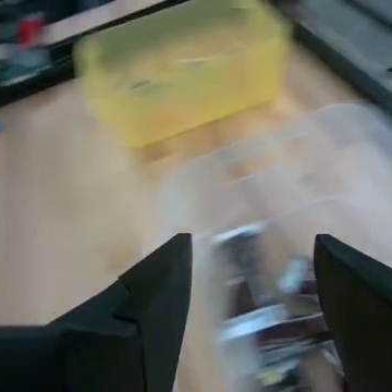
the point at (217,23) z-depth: 15.9 inches
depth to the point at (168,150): 13.5 inches
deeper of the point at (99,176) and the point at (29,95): The point at (29,95)
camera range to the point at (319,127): 12.4 inches
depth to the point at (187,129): 13.8 inches
